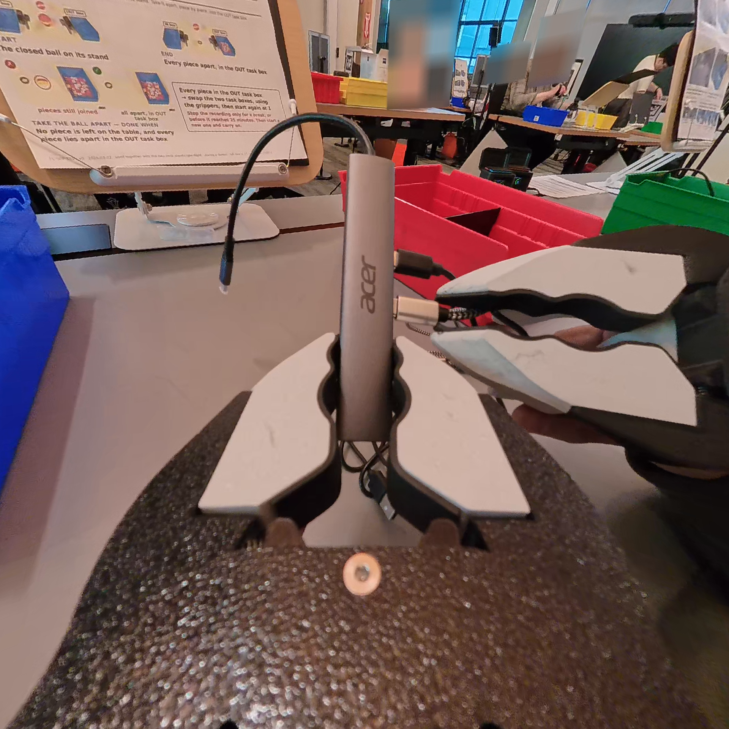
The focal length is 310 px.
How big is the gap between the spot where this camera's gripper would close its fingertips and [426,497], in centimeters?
8.7

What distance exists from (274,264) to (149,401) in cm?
25.4

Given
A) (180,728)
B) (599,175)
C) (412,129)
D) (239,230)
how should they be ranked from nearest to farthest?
(180,728) < (239,230) < (599,175) < (412,129)

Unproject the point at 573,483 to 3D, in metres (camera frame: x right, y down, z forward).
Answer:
(0.046, 0.026, 0.068)

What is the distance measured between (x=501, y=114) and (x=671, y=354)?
4.021m

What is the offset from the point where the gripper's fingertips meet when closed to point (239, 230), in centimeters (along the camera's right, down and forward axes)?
(-20.0, -20.5, 34.8)

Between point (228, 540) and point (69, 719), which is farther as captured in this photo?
point (228, 540)

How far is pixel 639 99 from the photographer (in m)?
3.312

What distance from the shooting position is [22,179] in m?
1.624

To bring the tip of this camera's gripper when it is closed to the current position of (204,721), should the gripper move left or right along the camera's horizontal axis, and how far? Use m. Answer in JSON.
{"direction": "left", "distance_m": 0.019}

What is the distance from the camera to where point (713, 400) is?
10.6 centimetres

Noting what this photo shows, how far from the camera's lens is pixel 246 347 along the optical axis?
0.300m

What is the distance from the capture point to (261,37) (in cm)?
37.3

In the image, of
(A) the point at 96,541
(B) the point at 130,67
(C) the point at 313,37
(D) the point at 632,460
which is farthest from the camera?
(C) the point at 313,37

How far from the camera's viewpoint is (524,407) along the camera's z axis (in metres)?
0.152

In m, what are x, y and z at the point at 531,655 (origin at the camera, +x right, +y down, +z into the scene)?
(0.022, 0.039, 0.041)

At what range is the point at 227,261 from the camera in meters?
0.215

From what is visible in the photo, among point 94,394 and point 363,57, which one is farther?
point 363,57

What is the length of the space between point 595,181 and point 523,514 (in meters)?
1.382

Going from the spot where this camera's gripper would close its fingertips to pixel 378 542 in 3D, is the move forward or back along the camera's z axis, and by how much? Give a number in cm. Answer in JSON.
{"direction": "forward", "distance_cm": 4.3}

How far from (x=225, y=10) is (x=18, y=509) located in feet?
1.708

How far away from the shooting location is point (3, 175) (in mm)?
570

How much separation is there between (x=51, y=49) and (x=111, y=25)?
6.2 centimetres

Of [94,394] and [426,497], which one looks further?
[94,394]

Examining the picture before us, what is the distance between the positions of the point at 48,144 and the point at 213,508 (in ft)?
1.394

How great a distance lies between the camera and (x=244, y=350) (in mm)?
296

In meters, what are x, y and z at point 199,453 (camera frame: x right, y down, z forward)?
(-0.040, 0.021, 0.074)
